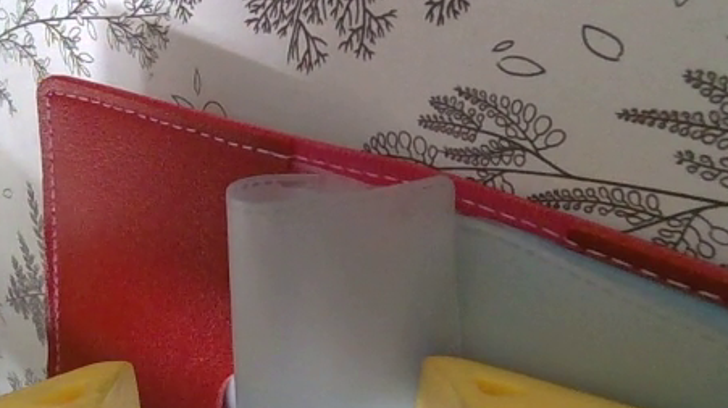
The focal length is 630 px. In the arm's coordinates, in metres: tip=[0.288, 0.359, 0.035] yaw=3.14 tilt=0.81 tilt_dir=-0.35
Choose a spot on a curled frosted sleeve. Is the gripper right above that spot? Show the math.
Curled frosted sleeve: at (341, 326)
Spot straight below the gripper: (280, 387)
Error right in the image ≈ 0.009 m
Error up in the image ≈ 0.012 m
Image right, in the arm's axes = (cos(yaw), sin(yaw)) = (cos(3.14), sin(3.14)) = (-1.000, 0.002)
Image up, in the arm's axes = (-sin(yaw), cos(yaw)) = (-0.002, -1.000)
Move = error right × image right + error up × image up = 0.009 × (-1.000, 0.002) + 0.012 × (-0.002, -1.000) = (-0.009, -0.012) m
New position = tip + move = (0.288, 0.359) + (-0.009, -0.012) = (0.279, 0.347) m
Length of the move = √((-0.009)² + (-0.012)²) = 0.015 m
Lined up (within 0.02 m)? 0.015 < 0.02, so yes
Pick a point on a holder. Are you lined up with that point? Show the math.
Holder: at (139, 245)
Spot straight below the gripper: (280, 387)
Error right in the image ≈ -0.044 m
Error up in the image ≈ 0.011 m
Image right, in the arm's axes = (cos(yaw), sin(yaw)) = (cos(3.14), sin(3.14)) = (-1.000, 0.002)
Image up, in the arm's axes = (-sin(yaw), cos(yaw)) = (-0.002, -1.000)
Move = error right × image right + error up × image up = -0.044 × (-1.000, 0.002) + 0.011 × (-0.002, -1.000) = (0.044, -0.011) m
New position = tip + move = (0.288, 0.359) + (0.044, -0.011) = (0.332, 0.348) m
Length of the move = √(0.044² + (-0.011)²) = 0.045 m
Lined up (within 0.02 m)? 0.045 ≥ 0.02, so no
